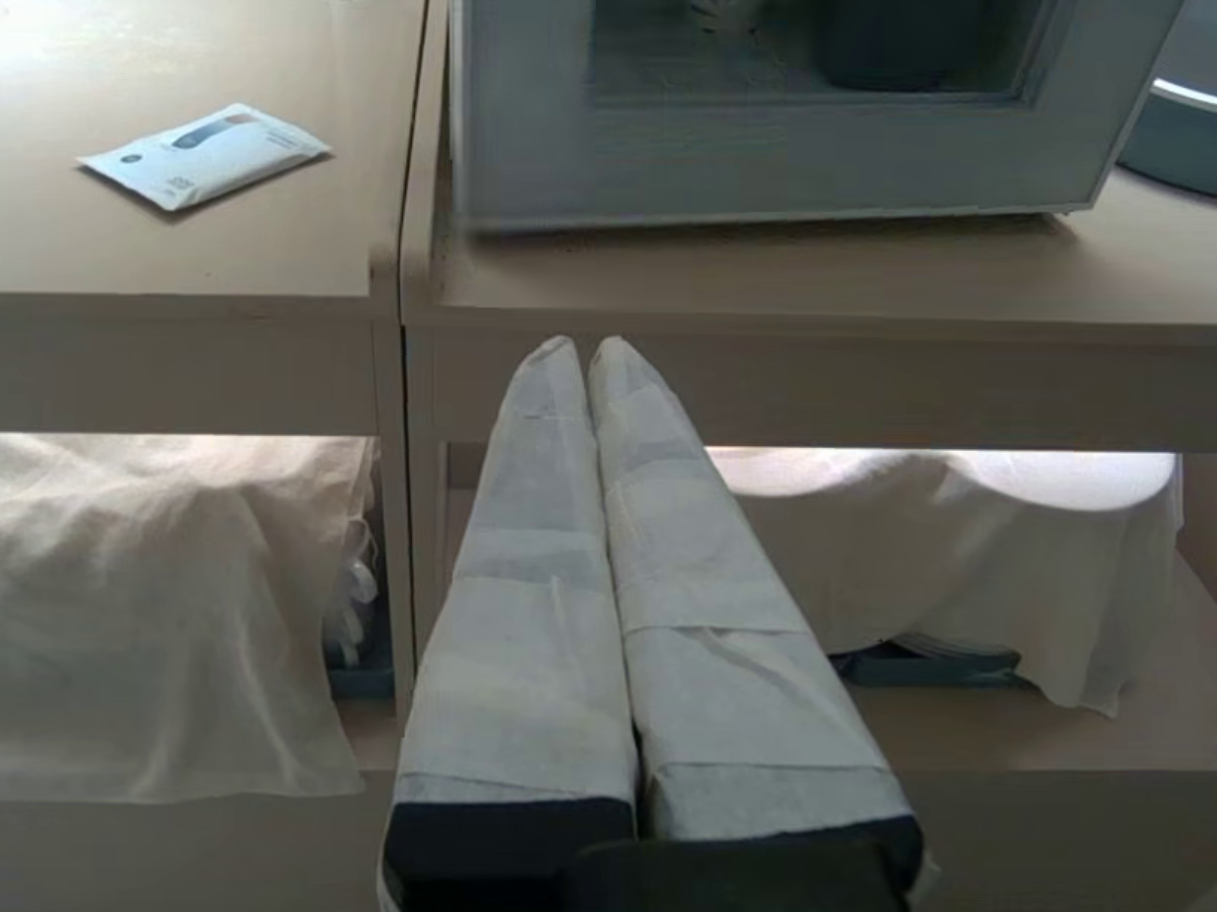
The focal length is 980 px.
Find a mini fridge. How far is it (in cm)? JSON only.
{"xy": [762, 47], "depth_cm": 64.3}
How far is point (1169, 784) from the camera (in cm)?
89.4
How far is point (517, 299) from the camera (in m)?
0.514
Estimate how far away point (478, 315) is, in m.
0.511
